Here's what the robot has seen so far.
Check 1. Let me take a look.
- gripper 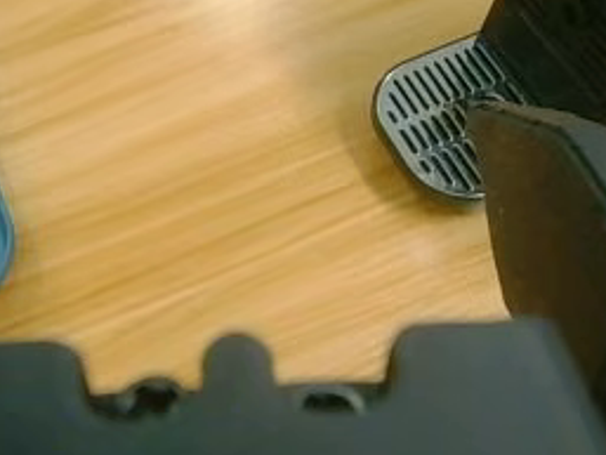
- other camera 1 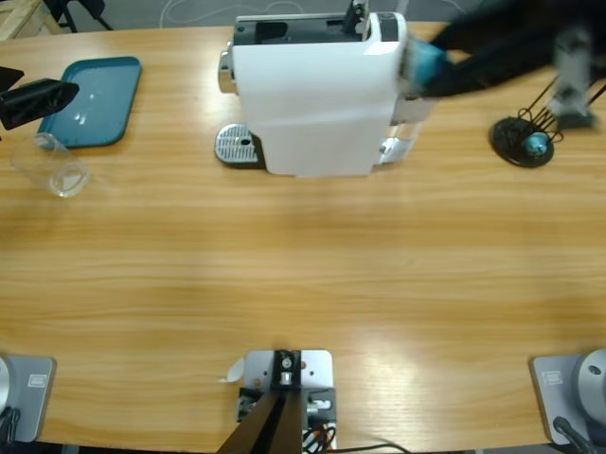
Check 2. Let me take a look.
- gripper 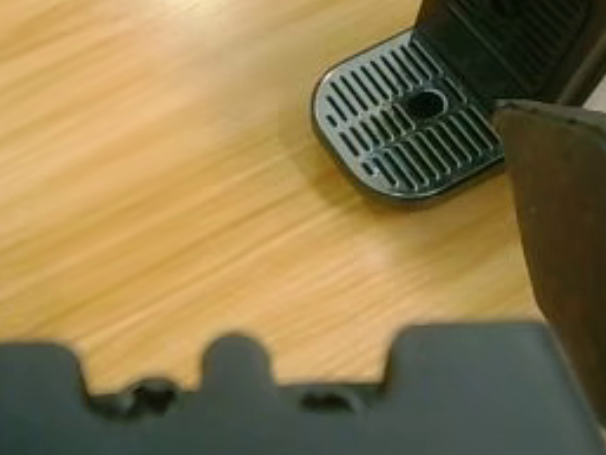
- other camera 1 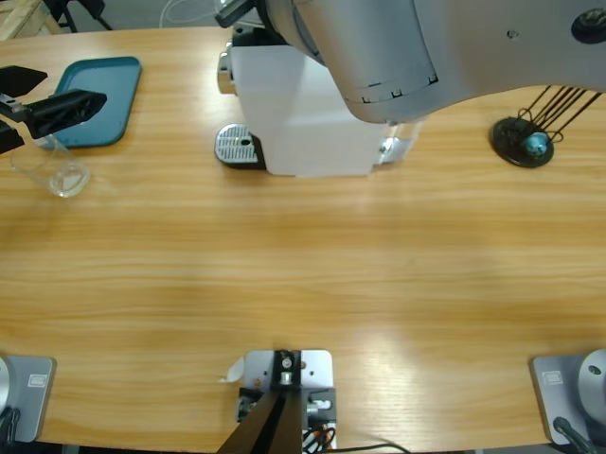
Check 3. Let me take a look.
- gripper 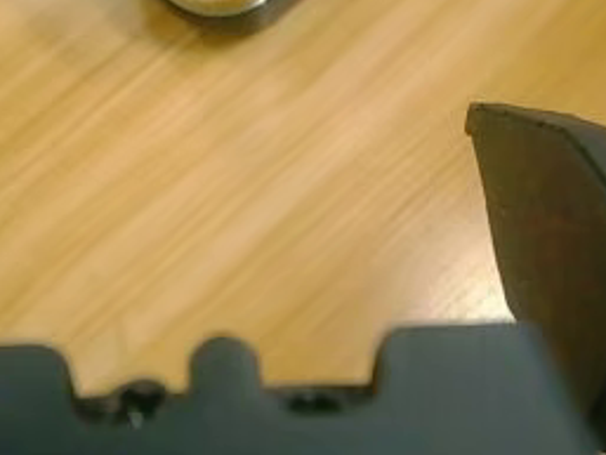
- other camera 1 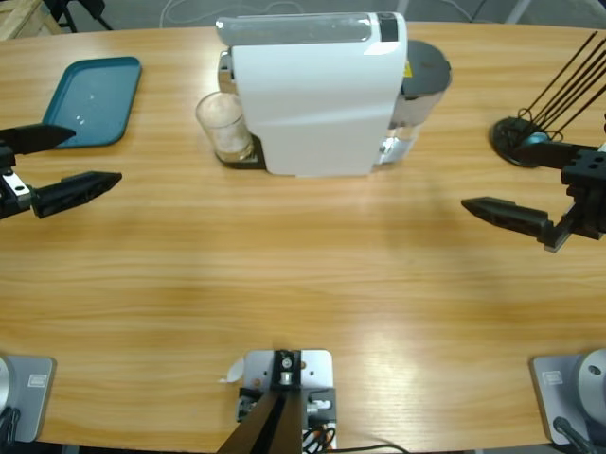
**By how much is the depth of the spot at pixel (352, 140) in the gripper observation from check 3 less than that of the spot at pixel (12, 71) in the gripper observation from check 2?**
5.9cm.

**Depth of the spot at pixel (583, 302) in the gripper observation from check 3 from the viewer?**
9.5cm.

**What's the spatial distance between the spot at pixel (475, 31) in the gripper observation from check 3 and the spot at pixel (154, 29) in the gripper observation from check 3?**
14.5cm.

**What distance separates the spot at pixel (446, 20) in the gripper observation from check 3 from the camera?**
32.4cm.

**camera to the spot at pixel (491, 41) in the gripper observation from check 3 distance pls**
32.1cm.

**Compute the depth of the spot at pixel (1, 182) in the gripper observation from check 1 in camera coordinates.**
34.1cm.

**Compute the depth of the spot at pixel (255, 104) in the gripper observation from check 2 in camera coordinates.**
36.5cm.

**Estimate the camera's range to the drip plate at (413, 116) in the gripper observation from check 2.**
34.0cm.

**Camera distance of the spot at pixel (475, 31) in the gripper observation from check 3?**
32.3cm.

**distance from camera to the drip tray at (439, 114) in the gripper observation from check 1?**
34.9cm.

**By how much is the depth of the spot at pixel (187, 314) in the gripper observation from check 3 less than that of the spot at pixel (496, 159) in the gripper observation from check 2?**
6.2cm.

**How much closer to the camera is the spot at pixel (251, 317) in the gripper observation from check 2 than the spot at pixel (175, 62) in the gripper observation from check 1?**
6.2cm.

